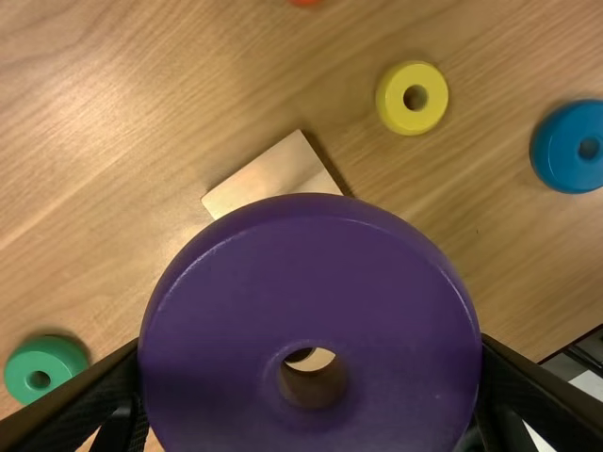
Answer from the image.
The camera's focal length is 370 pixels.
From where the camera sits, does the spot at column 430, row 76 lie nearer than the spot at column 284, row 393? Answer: no
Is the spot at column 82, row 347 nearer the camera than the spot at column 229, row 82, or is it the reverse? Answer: the spot at column 229, row 82
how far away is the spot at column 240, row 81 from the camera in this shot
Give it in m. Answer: 0.254 metres
